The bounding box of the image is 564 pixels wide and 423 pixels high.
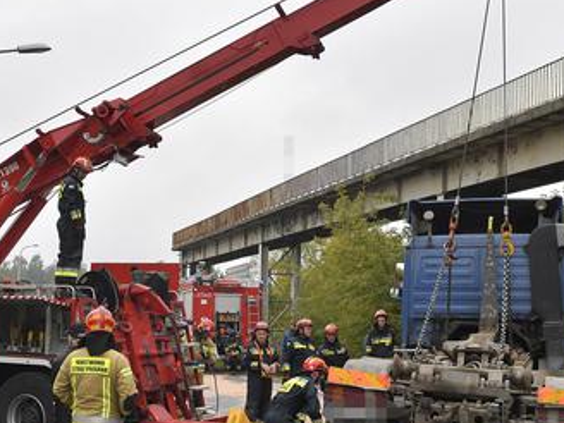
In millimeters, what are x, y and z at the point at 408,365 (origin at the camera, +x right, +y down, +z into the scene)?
(1095, 1343, 7585)

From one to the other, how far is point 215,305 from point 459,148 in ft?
32.3

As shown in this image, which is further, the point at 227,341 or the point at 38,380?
the point at 227,341

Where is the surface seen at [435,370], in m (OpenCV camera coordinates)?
(1.29, 1.34, 7.34)

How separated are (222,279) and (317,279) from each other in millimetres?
6702

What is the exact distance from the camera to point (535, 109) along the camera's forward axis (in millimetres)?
21298

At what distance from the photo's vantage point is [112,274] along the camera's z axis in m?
10.2

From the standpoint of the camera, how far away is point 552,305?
357 inches

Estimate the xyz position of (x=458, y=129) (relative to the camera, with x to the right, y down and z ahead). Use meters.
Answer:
(5.15, -2.40, 25.79)

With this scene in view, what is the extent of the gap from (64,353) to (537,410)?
5.00m

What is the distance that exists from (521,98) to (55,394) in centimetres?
1865

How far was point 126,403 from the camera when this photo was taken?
6.21 m

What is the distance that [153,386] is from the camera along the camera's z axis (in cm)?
954

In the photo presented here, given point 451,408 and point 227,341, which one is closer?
point 451,408

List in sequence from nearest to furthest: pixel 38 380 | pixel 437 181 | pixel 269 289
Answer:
pixel 38 380 → pixel 437 181 → pixel 269 289

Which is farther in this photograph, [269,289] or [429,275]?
[269,289]

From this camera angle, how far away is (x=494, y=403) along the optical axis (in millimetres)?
7109

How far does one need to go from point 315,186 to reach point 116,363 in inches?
1173

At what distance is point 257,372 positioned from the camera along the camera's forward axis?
12.0 m

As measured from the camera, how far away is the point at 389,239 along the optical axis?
24.5 metres

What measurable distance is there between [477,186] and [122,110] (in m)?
16.2

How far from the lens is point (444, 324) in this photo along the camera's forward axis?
9.85 m

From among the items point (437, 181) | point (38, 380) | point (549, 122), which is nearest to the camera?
point (38, 380)
